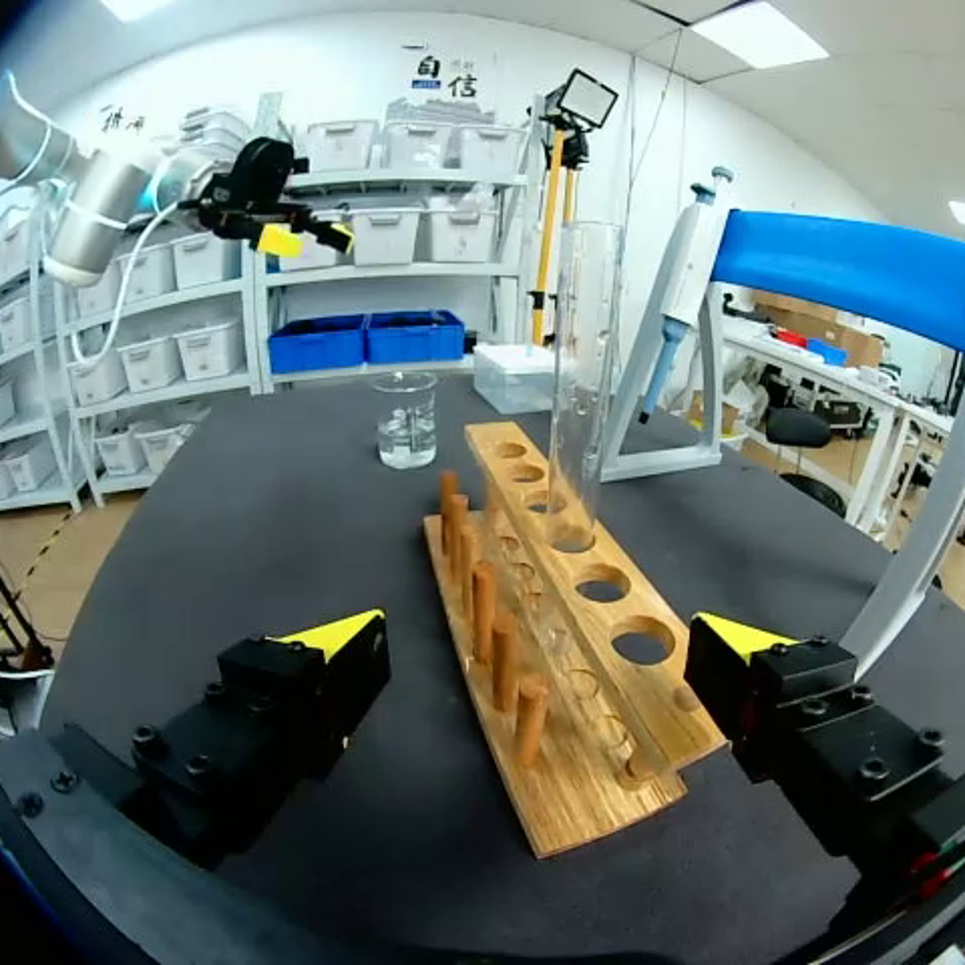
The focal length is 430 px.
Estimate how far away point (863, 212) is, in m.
3.035
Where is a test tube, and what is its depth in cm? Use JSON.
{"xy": [588, 300], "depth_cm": 13.3}
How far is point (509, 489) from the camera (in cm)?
21.2
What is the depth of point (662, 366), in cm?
32.2
